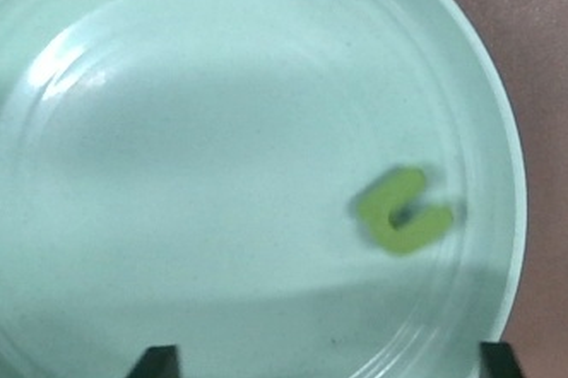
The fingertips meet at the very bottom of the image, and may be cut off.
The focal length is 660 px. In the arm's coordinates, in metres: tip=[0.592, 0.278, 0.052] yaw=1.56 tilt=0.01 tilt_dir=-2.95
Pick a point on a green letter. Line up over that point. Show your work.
Green letter: at (401, 211)
Where the gripper would land: (338, 291)
Error right in the image ≈ 0.020 m
Error up in the image ≈ 0.027 m
Image right, in the arm's axes = (cos(yaw), sin(yaw)) = (cos(1.56), sin(1.56)) = (0.011, 1.000)
Image up, in the arm's axes = (-sin(yaw), cos(yaw)) = (-1.000, 0.011)
Move = error right × image right + error up × image up = 0.020 × (0.011, 1.000) + 0.027 × (-1.000, 0.011) = (-0.027, 0.020) m
Goal = tip + move = (0.592, 0.278) + (-0.027, 0.020) = (0.565, 0.298) m
Length of the move = √((-0.027)² + 0.020²) = 0.034 m
Lined up before moving (within 0.02 m)? 0.034 ≥ 0.02, so no
